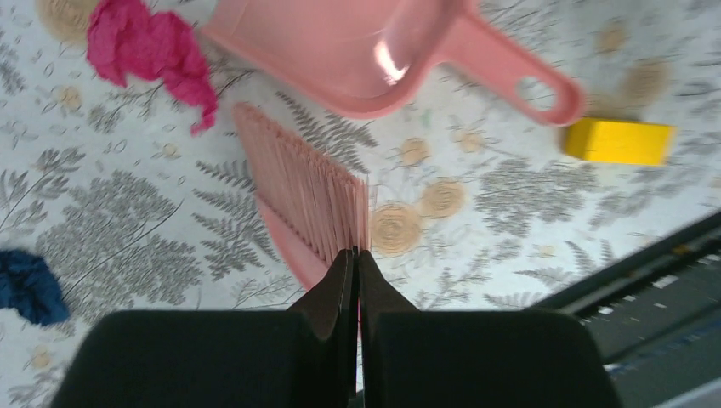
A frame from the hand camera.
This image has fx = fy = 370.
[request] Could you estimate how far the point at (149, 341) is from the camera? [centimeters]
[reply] Roughly 3 cm.
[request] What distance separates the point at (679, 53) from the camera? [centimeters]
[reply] Roughly 23 cm.
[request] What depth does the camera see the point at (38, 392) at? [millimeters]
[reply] Roughly 303 mm.
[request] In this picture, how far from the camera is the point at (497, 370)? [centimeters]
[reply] Roughly 3 cm.
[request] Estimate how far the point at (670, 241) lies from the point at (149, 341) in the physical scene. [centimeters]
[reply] Roughly 35 cm.
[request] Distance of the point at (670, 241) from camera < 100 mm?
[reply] No.
